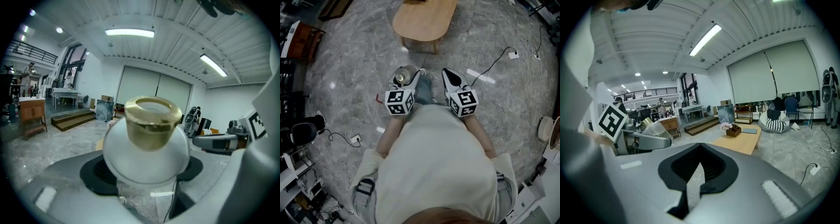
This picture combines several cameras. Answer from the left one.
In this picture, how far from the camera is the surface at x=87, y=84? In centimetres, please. 252.5
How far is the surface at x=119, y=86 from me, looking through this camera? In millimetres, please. 2708
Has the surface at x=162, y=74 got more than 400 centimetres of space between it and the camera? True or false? false
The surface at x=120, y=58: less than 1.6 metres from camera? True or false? false
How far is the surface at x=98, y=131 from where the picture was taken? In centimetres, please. 150.3
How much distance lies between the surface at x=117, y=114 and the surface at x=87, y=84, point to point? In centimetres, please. 214.3
